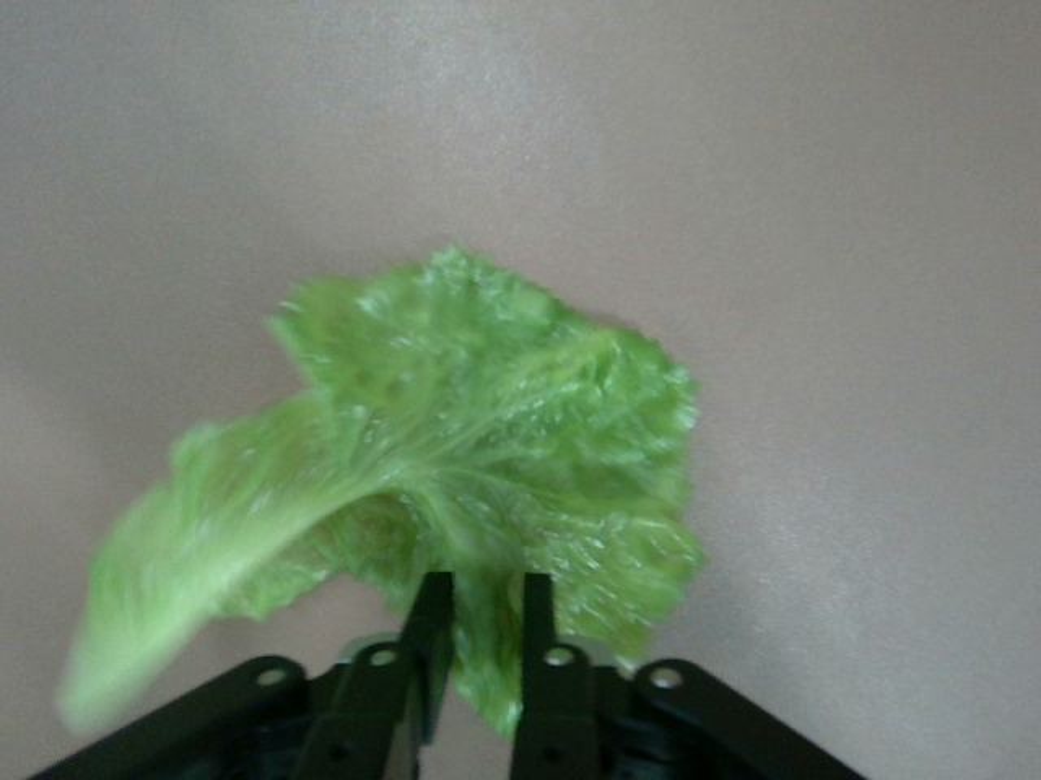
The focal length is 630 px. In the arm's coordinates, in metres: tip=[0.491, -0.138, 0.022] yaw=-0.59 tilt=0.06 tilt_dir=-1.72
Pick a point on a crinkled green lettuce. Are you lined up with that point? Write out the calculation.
Crinkled green lettuce: pixel (488, 423)
Going straight down, the gripper lands at: (486, 635)
Gap right in the image ~ 0.002 m
Gap up in the image ~ 0.055 m
Image right, in the arm's axes = (cos(yaw), sin(yaw)) = (cos(-0.59), sin(-0.59)) = (0.831, -0.556)
Image up, in the arm's axes = (-sin(yaw), cos(yaw)) = (0.556, 0.831)
Move = gap right * image right + gap up * image up = 0.002 * (0.831, -0.556) + 0.055 * (0.556, 0.831) = (0.032, 0.045) m
New position = tip + move = (0.491, -0.138) + (0.032, 0.045) = (0.523, -0.093) m
Distance to move = sqrt(0.032**2 + 0.045**2) = 0.055 m
Lined up (within 0.02 m)? 0.055 >= 0.02, so no
